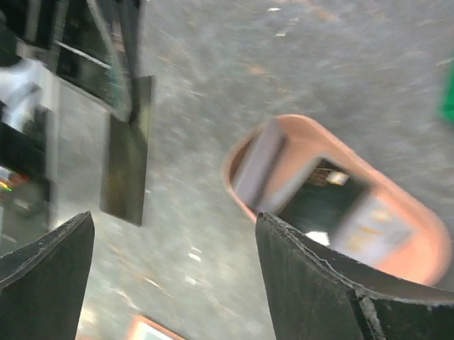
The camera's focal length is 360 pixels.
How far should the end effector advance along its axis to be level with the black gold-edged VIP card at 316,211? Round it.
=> 4 inches
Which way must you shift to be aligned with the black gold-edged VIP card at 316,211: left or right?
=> right
